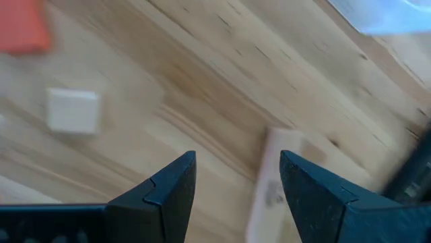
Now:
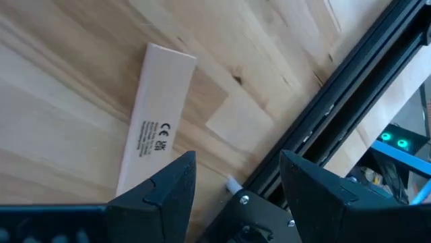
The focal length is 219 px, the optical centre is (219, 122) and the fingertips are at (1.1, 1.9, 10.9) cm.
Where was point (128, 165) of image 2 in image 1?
[257, 215]
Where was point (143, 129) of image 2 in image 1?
[269, 187]
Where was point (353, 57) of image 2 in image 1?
out of view
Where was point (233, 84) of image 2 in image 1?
[331, 147]
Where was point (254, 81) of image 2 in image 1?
[348, 143]
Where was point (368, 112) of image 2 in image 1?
out of view
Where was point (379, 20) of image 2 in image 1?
out of view
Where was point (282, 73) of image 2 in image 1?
[373, 133]
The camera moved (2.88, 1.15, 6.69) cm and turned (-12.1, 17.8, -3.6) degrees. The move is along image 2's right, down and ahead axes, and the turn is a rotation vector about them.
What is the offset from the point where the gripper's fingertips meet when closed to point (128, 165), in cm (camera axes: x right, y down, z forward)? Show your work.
Same point in image 1: (257, 215)
Lens distortion: small
Corrected for the turn = (257, 215) rotated by (12.1, -17.8, 3.6) degrees = (184, 164)
Disparity in x = 184 - 128 = 56 px
Pixels from centre = 184 - 219 = -35 px
Depth = (focal length * move right - pixels from centre * move ahead) / disparity = (219 * 2.88 - (-35) * 6.69) / 56 = (630.72 - (-234.15)) / 56 = 864.87 / 56 = 15.4 cm
Right of the camera = (x - centre x) * depth / focal length = (128 - 219) * 15.4 / 219 = -6.4 cm
Down from the camera = (y - centre y) * depth / focal length = (165 - 122) * 15.4 / 219 = 3.0 cm
From the fingertips = (right, down, depth) - fingertips = (-6.4, 3.0, 15.4) - (1.1, 1.9, 10.9) = (-7.5, 1.1, 4.5) cm
Would the fingertips close on that exact spot? no
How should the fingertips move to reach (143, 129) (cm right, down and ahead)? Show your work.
Same point in image 1: (269, 187)
Lens distortion: small
Corrected for the turn = (269, 187) rotated by (12.1, -17.8, 3.6) degrees = (197, 139)
Disparity in x = 197 - 143 = 54 px
Pixels from centre = 197 - 219 = -22 px
Depth = (focal length * move right - pixels from centre * move ahead) / disparity = (219 * 2.88 - (-22) * 6.69) / 54 = (630.72 - (-147.18)) / 54 = 777.9 / 54 = 14.4 cm
Right of the camera = (x - centre x) * depth / focal length = (143 - 219) * 14.4 / 219 = -5.0 cm
Down from the camera = (y - centre y) * depth / focal length = (129 - 122) * 14.4 / 219 = 0.5 cm
From the fingertips = (right, down, depth) - fingertips = (-5.0, 0.5, 14.4) - (1.1, 1.9, 10.9) = (-6.1, -1.4, 3.5) cm
Would the fingertips close on that exact spot? no
